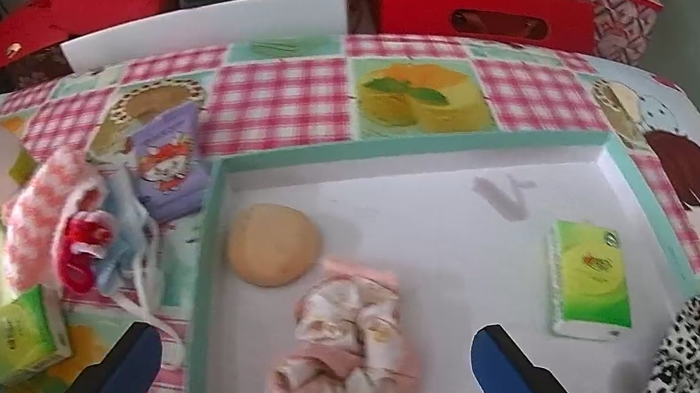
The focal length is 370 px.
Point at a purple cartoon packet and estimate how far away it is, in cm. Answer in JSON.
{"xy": [170, 165], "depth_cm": 24.4}
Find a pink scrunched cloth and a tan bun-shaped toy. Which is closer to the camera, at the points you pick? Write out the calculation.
Pink scrunched cloth: pixel (343, 359), depth ≈ 15.0 cm
Tan bun-shaped toy: pixel (273, 244), depth ≈ 19.6 cm
Comparison: 15.0 < 19.6
Closer to the camera: pink scrunched cloth
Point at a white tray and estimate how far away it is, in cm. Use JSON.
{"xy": [210, 274], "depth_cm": 19.1}
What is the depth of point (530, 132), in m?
0.217
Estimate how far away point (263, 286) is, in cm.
20.1
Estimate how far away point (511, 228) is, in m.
0.207
